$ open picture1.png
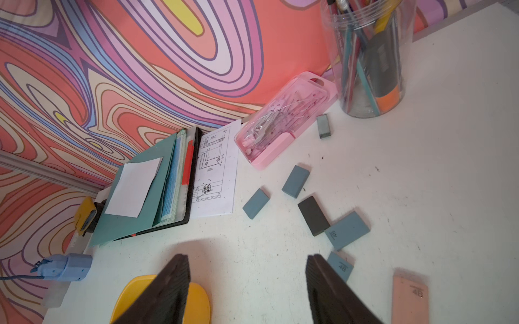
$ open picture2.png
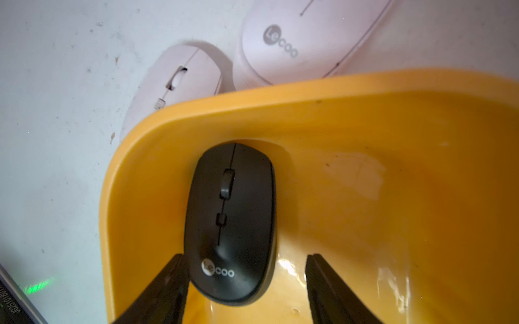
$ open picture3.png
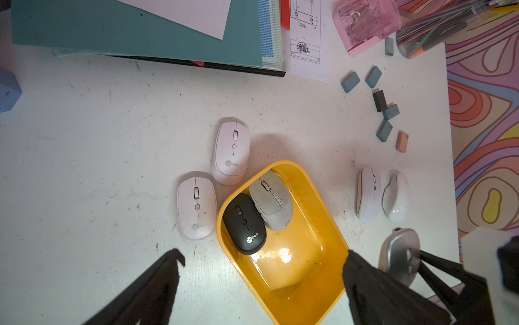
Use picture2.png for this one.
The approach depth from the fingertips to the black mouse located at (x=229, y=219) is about 2 centimeters.
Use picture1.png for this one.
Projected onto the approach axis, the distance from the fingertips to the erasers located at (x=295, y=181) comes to 18 centimeters.
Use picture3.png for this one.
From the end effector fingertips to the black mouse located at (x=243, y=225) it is 21 centimeters.
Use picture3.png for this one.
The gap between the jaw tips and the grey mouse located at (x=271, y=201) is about 20 centimeters.
